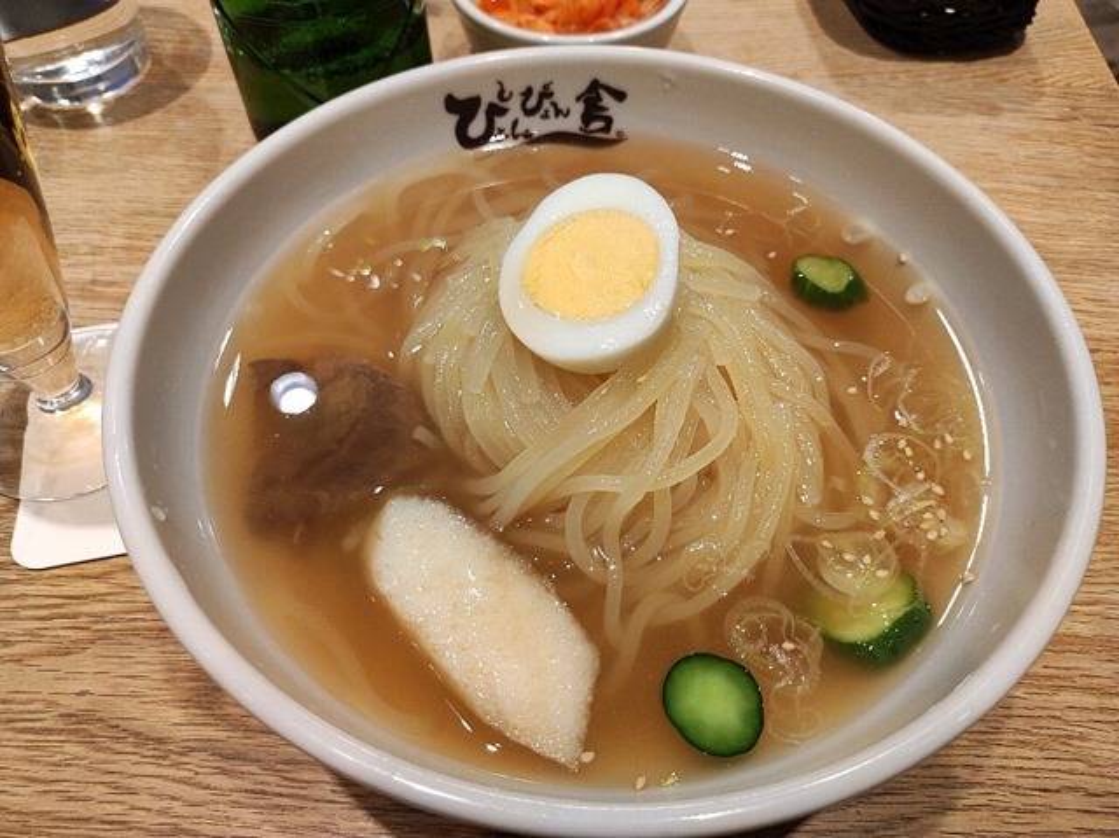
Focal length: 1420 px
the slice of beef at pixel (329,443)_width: 0.045 metres.
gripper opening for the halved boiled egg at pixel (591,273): 0.045 metres.
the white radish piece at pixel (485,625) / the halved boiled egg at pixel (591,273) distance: 0.094 metres.
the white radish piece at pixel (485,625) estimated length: 0.073 metres.
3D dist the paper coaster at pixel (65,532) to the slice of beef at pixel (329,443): 0.074 metres.
